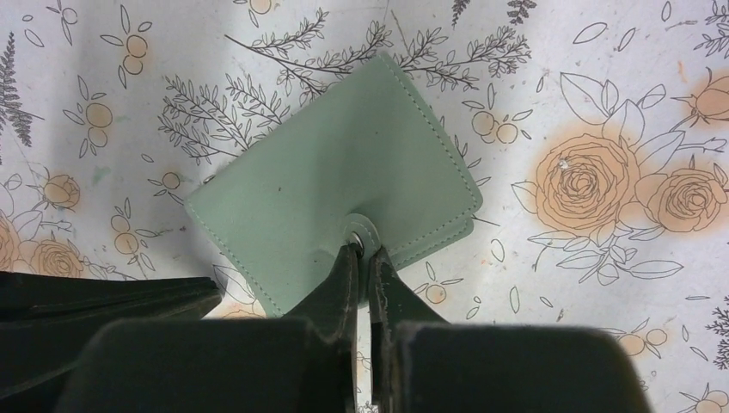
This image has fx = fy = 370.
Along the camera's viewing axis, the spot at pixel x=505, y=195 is 0.155 metres out.
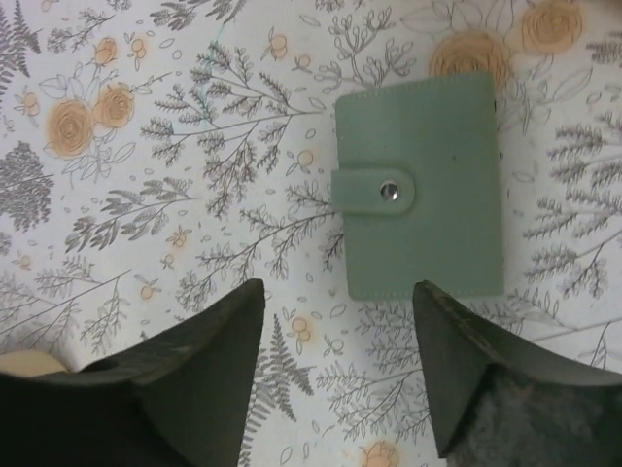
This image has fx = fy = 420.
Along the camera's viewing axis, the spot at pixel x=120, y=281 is 0.282 metres out.
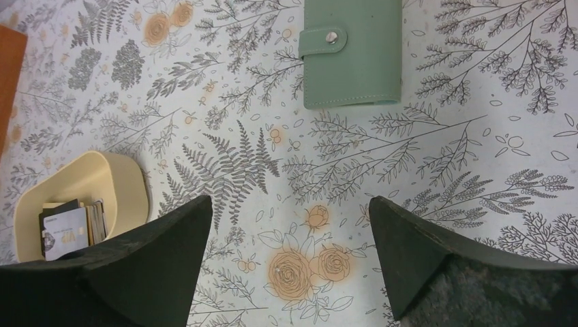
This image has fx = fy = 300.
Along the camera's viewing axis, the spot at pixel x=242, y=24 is 0.292 metres out.
